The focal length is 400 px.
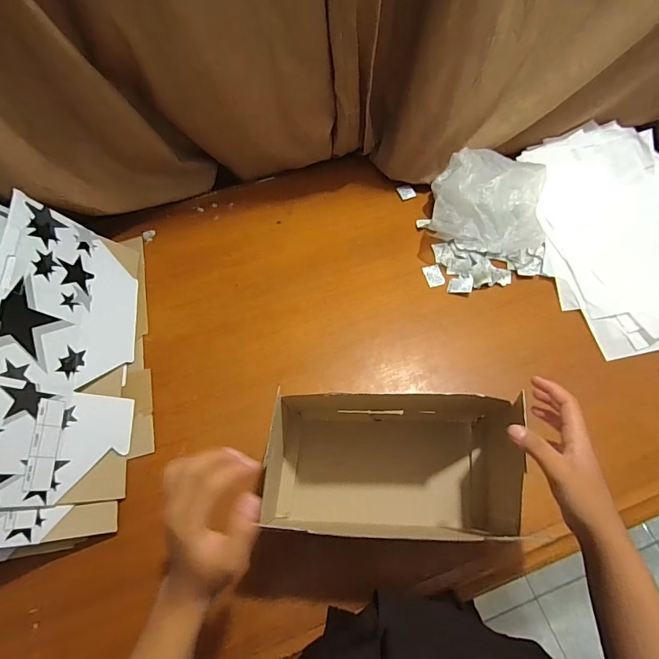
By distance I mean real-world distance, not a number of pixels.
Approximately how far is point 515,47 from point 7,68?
0.693 metres

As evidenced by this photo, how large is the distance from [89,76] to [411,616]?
73.5 centimetres

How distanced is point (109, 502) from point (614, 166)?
0.999 m

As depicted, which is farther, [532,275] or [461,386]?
[532,275]

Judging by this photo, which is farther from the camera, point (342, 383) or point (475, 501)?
point (342, 383)

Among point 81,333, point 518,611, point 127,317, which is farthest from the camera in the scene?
point 518,611

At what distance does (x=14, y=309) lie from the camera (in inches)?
19.97

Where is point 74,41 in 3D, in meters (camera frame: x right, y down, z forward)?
(-0.330, -0.374, 0.517)

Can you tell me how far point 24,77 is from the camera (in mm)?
511

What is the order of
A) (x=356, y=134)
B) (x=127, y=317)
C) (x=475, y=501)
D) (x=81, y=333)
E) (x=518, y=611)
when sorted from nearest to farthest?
1. (x=475, y=501)
2. (x=81, y=333)
3. (x=127, y=317)
4. (x=356, y=134)
5. (x=518, y=611)

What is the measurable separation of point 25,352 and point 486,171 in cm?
70.7

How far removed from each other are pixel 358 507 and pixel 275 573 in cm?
15.8

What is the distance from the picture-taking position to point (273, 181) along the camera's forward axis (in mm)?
812

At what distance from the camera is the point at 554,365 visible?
24.42 inches

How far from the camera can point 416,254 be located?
28.26 inches

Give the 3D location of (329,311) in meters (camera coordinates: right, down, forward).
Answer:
(0.000, -0.030, 0.671)

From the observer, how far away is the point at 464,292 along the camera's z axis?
67.7 centimetres

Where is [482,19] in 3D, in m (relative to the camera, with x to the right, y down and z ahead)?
(0.203, -0.412, 0.530)

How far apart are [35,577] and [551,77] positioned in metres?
1.054

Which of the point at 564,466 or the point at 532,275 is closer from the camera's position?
the point at 564,466

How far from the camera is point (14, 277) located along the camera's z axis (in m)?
0.519

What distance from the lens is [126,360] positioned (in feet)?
2.054

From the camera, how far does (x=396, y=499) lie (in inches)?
21.55
